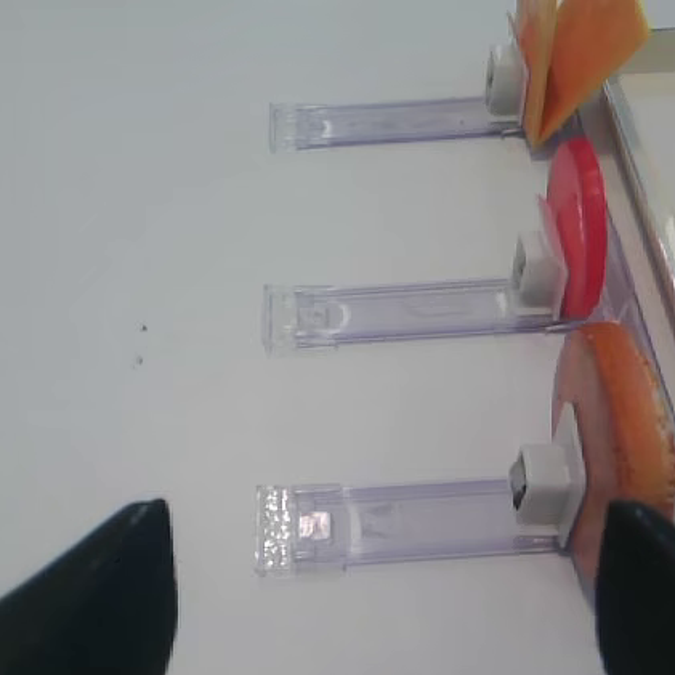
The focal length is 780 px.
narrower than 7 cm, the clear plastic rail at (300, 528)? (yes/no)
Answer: yes
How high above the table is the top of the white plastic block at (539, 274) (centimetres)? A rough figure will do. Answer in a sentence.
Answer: Its top is 4 cm up.
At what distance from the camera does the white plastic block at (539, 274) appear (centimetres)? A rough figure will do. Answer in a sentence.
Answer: I'd estimate 37 cm.
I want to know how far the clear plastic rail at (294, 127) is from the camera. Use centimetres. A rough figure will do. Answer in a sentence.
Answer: The camera is 49 cm from the clear plastic rail at (294, 127).
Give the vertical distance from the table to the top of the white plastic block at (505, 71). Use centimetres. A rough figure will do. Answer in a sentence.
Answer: Its top is 4 cm up.
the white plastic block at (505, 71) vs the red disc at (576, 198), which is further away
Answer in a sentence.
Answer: The white plastic block sits farther back.
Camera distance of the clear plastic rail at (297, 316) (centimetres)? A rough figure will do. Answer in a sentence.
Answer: Its depth is about 40 cm.
